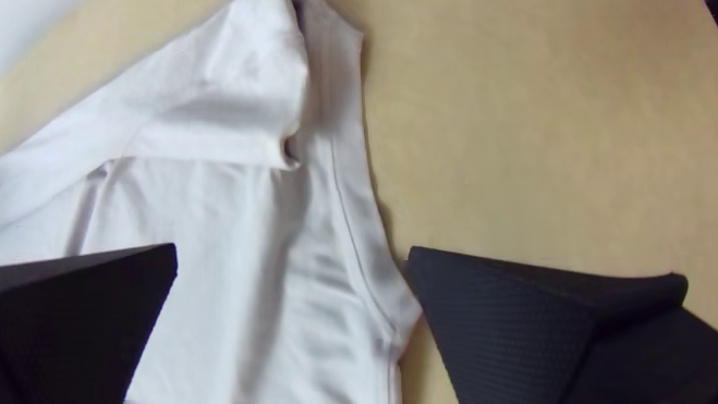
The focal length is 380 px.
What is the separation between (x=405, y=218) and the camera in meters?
0.217

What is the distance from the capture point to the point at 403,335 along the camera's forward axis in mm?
211

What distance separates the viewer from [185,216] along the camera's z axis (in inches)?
9.78

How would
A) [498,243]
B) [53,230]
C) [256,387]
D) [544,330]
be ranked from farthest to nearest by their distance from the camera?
[53,230] → [256,387] → [498,243] → [544,330]

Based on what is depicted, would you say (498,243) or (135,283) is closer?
(135,283)

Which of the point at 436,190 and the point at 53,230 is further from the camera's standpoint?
the point at 53,230

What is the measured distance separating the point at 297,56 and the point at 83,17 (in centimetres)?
31.5

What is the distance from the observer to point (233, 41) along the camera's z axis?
234 mm

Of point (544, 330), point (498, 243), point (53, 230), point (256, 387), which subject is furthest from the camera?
point (53, 230)

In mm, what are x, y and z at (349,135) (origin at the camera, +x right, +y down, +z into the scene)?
(-6, -40, 226)

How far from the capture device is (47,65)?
0.322 meters

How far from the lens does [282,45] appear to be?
8.98 inches

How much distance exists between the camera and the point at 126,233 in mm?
263

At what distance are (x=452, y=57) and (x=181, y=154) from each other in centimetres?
18.9

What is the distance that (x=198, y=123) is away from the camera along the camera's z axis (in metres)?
0.225

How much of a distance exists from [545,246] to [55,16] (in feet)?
1.988

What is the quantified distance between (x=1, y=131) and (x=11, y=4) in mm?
188

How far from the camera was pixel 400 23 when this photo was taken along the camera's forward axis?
223 mm

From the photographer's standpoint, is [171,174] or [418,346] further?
[171,174]

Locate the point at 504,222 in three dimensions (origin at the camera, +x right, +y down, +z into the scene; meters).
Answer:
(0.084, 0.013, 0.203)

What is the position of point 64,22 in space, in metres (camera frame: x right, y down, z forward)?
(-0.363, -0.222, 0.321)

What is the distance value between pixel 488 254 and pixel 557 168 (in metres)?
0.064

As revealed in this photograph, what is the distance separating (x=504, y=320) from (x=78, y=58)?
44.4cm
